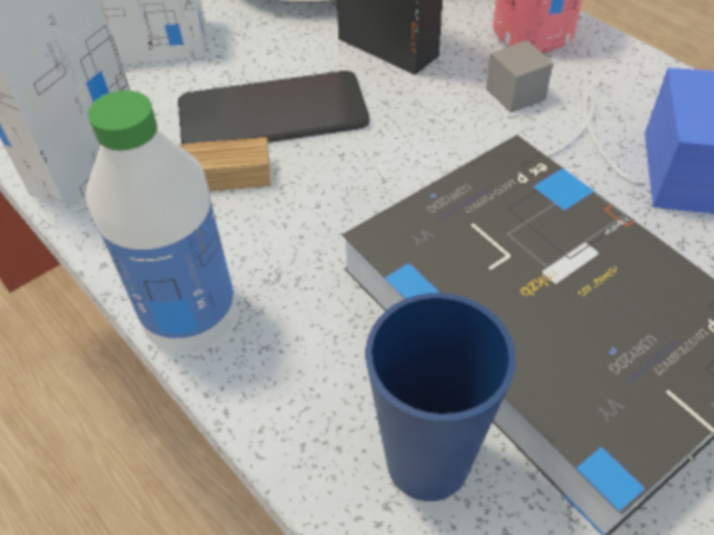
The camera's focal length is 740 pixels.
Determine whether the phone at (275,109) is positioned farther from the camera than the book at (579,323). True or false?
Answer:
true
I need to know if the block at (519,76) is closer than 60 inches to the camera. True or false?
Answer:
true
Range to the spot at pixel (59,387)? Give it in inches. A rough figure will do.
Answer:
49 inches
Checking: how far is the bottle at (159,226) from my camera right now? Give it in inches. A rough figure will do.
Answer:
15 inches
